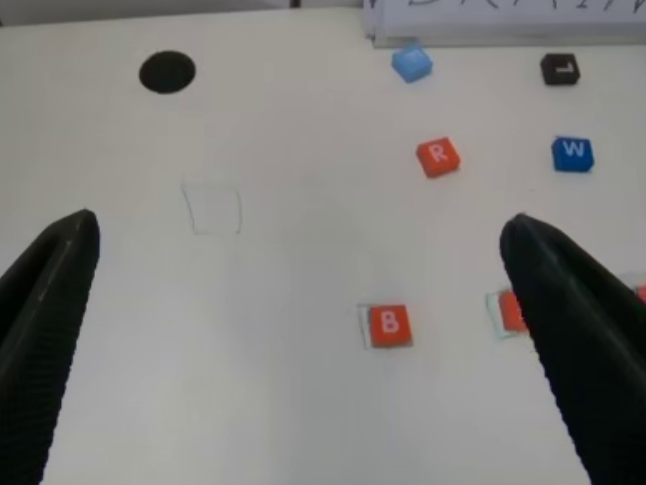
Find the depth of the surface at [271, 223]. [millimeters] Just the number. 483
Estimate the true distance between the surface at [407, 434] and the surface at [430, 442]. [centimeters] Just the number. 1.8
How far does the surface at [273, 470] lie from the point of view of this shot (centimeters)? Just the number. 39.4
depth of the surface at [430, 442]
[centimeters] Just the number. 41.8
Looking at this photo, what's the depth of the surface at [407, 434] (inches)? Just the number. 16.5
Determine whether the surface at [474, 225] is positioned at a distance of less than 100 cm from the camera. Yes
